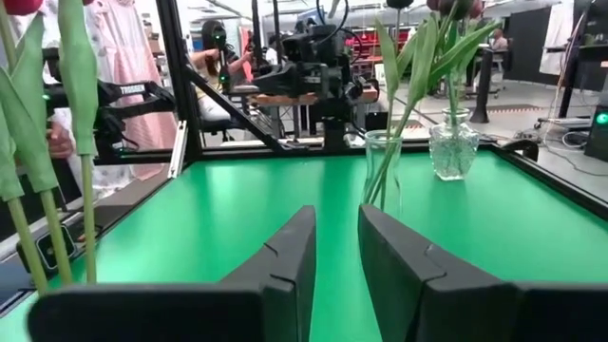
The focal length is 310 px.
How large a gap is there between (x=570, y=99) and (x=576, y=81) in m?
0.20

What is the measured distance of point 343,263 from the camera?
0.37 meters

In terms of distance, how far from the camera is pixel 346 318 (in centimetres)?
29.1

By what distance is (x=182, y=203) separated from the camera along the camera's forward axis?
0.56 meters

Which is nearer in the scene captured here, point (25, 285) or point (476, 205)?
point (25, 285)

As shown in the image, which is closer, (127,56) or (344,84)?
(344,84)

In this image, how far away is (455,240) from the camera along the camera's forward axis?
15.71 inches

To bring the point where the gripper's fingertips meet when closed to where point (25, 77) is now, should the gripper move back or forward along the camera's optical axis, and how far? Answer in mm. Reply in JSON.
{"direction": "forward", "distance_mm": 54}

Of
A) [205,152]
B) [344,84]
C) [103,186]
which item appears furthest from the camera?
[103,186]

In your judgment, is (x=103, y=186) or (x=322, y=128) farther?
(x=103, y=186)

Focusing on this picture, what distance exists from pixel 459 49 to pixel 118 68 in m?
3.34

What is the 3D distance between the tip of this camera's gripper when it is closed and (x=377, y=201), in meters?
0.29

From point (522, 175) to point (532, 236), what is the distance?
231 millimetres

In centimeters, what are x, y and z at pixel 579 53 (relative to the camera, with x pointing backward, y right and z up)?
(-313.4, 284.7, 118.1)

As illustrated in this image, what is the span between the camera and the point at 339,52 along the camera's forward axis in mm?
643

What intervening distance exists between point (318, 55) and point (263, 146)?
0.29m

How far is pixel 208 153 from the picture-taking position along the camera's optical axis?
80.3cm

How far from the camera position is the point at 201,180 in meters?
0.67

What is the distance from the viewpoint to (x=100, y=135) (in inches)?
31.80

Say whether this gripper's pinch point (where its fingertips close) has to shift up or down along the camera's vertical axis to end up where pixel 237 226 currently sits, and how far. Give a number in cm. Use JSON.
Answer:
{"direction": "down", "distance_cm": 7.0}

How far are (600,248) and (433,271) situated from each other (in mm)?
460

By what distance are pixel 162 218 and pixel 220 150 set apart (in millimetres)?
341

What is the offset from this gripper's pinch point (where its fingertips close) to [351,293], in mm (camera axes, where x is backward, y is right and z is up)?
(-213, 41, -113)

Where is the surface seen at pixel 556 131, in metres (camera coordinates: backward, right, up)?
(-3.408, 2.845, 0.413)

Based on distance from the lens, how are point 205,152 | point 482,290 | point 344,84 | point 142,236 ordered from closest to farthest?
point 482,290 < point 142,236 < point 344,84 < point 205,152

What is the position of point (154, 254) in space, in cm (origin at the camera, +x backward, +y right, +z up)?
(-41.1, -20.0, -11.5)

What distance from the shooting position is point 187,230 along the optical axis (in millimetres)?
466
